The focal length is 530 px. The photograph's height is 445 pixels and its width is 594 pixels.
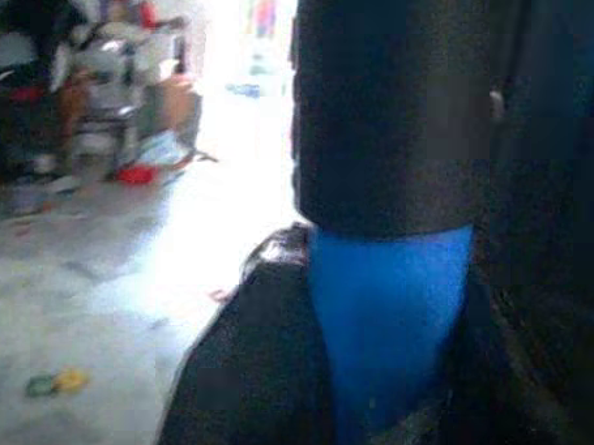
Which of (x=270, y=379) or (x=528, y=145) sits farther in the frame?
(x=528, y=145)

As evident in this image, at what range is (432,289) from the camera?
0.07 meters

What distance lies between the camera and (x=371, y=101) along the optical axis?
59 mm

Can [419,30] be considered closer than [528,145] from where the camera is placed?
Yes

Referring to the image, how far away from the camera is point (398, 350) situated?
6.8 centimetres

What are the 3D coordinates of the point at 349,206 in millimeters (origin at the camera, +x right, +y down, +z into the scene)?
(6, -2, 63)

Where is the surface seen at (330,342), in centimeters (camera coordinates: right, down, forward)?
(0.5, 1.6, 7.0)

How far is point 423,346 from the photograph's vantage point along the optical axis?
0.07 m

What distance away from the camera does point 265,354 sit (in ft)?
0.21

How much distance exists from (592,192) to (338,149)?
85.1 cm

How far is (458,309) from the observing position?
6.9 centimetres

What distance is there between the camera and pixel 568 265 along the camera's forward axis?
817mm

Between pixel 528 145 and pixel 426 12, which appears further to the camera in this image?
pixel 528 145

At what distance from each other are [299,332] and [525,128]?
33.30 inches

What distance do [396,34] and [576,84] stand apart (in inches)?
33.26

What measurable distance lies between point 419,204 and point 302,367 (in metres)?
0.03

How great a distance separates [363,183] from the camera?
0.06 meters

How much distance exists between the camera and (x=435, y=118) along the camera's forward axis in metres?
0.06

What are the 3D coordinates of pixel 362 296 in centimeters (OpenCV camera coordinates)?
(0.8, 0.9, 6.6)

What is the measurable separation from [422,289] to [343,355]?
0.54 inches
